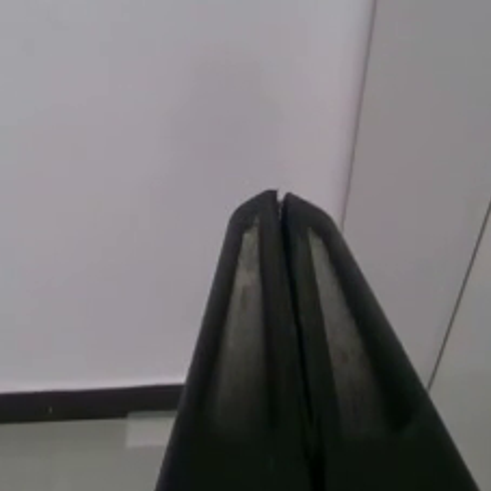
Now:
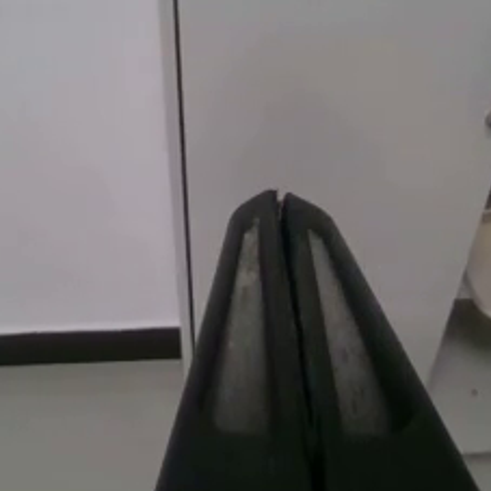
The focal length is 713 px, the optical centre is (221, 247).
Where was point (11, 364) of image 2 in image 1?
[130, 417]
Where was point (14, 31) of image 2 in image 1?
[190, 75]
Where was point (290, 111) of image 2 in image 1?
out of view
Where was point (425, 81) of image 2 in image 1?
out of view
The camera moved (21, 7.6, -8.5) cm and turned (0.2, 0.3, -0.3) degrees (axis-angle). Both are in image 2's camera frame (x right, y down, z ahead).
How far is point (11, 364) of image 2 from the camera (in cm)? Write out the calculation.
Match in image 1: (130, 417)
Lens distortion: small
Without the rotation = (130, 417) rotated by (-0.2, -0.3, 0.3) degrees = (125, 419)
Parallax in x = 125 - 11 = 114 px
Pixels from centre = 125 - 221 = -96 px
Depth = (focal length · move right - pixels from centre · move ahead) / parallax = (713 · 21 - (-96) · (-8.5)) / 114 = (14973 - 816) / 114 = 14157 / 114 = 124.2 cm
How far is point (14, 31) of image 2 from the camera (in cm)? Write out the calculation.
Match in image 1: (190, 75)
Lens distortion: small
Without the rotation = (190, 75) rotated by (-0.2, -0.3, 0.3) degrees = (187, 77)
Parallax in x = 187 - 14 = 173 px
Pixels from centre = 187 - 221 = -34 px
Depth = (focal length · move right - pixels from centre · move ahead) / parallax = (713 · 21 - (-34) · (-8.5)) / 173 = (14973 - 289) / 173 = 14684 / 173 = 84.9 cm
